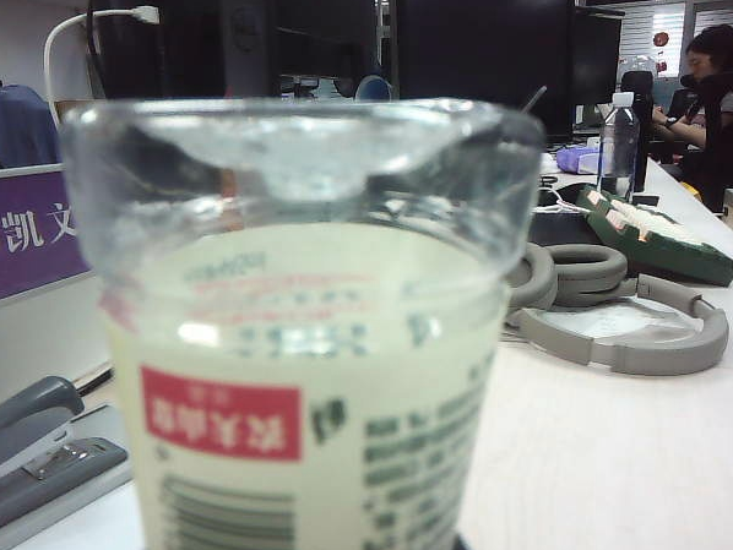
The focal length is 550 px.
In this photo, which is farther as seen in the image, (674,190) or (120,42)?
(674,190)

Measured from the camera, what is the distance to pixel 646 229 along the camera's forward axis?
628 millimetres

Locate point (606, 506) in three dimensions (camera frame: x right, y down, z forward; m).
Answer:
(0.121, 0.117, 0.281)

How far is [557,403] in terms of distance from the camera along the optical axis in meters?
0.381

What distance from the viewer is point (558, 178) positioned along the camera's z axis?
4.874 ft

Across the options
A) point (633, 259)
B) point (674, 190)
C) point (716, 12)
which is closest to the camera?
point (633, 259)

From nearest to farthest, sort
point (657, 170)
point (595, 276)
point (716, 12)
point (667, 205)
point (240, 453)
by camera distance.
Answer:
point (240, 453), point (595, 276), point (667, 205), point (657, 170), point (716, 12)

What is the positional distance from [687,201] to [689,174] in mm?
1136

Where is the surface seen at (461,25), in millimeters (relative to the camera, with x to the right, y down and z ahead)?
(180, -473, 1062)

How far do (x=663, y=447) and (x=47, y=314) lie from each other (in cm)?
43.0

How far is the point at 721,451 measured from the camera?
0.319 metres

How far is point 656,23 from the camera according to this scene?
564.3 cm

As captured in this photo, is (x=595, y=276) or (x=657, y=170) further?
(x=657, y=170)

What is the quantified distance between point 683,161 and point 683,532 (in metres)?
2.386

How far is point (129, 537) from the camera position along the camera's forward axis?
0.277 metres

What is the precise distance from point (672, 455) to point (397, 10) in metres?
0.844

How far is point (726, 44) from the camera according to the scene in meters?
2.401

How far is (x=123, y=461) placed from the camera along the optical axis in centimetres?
33.5

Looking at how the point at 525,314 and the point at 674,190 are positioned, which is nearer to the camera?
the point at 525,314

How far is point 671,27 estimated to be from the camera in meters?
5.602

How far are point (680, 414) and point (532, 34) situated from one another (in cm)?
107.6

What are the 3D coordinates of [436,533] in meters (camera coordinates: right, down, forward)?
(0.010, 0.036, 0.077)

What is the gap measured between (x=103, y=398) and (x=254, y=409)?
0.425 metres
